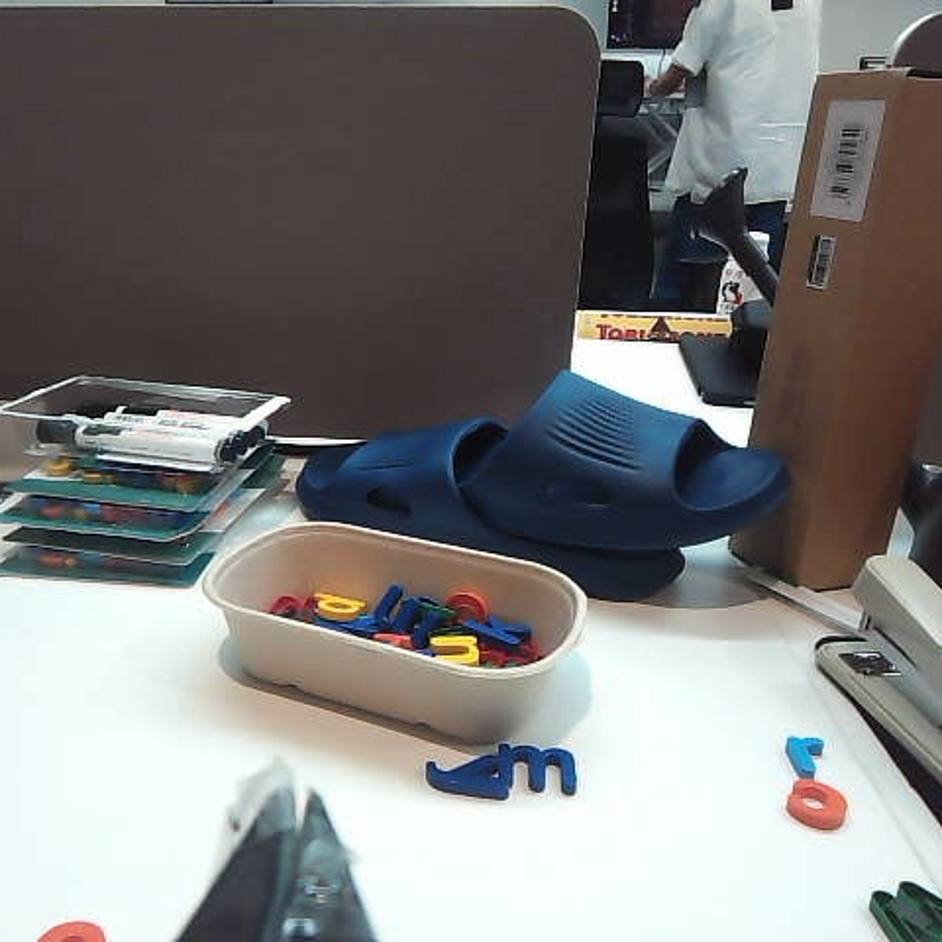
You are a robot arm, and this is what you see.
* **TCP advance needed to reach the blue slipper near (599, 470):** 0.38 metres
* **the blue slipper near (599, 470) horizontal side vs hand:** right
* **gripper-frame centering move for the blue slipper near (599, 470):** 0.13 metres to the right; 0.19 metres down
